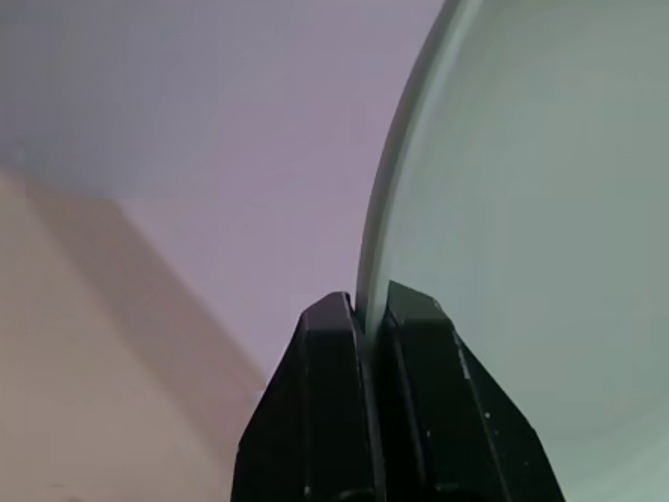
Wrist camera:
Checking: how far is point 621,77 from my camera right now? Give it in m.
0.120 meters
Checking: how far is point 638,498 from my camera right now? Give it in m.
0.158 meters
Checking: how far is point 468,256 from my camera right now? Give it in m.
0.112 meters
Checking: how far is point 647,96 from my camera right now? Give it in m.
0.126 meters
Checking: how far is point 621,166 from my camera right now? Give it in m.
0.127 meters
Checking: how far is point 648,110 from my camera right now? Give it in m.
0.127 meters
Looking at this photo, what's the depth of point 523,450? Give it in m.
0.065 meters
